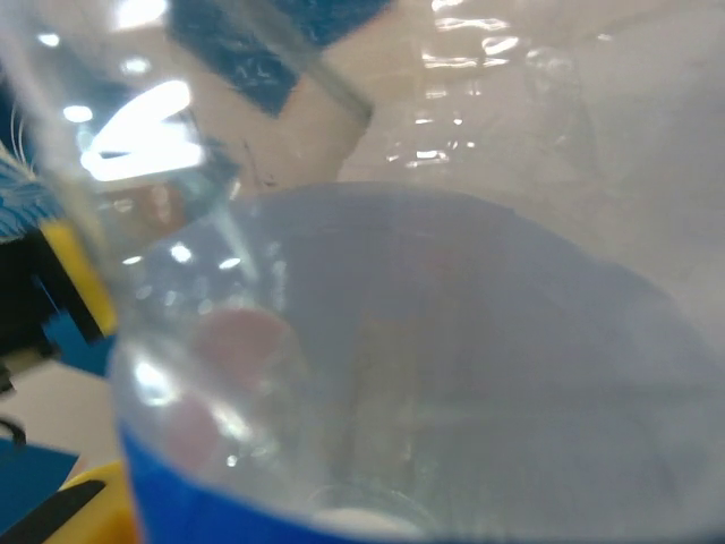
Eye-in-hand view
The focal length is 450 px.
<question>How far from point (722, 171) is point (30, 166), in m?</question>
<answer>0.776 meters</answer>
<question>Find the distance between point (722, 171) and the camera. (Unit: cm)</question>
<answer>30.0 centimeters</answer>
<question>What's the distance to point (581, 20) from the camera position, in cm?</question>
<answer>47.9 centimeters</answer>
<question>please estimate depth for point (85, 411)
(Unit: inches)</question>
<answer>27.5 inches</answer>
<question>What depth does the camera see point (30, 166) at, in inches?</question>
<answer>24.1 inches</answer>
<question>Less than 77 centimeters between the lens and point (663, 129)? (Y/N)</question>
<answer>Y</answer>
